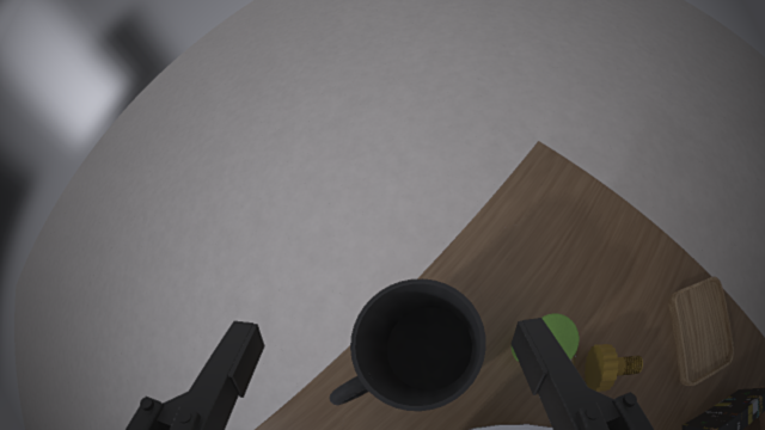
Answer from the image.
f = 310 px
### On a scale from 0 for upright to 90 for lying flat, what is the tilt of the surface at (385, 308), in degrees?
0°

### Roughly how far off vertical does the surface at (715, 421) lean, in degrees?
0°

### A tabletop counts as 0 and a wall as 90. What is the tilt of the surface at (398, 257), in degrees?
0°

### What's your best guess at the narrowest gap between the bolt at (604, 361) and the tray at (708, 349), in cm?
5.9cm

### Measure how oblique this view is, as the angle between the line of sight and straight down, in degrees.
30°

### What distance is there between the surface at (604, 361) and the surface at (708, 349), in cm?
15.5cm

